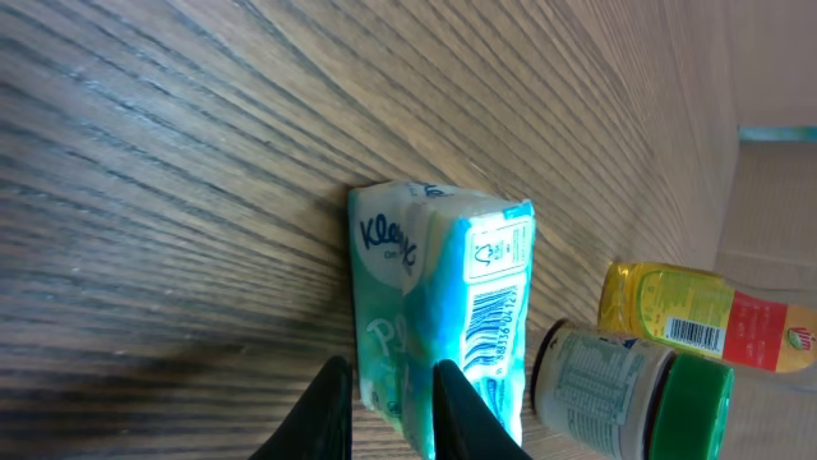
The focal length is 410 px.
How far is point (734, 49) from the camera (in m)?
0.56
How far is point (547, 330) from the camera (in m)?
0.24
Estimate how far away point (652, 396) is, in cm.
19.8
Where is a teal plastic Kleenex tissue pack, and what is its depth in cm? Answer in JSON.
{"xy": [441, 237], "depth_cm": 9.1}
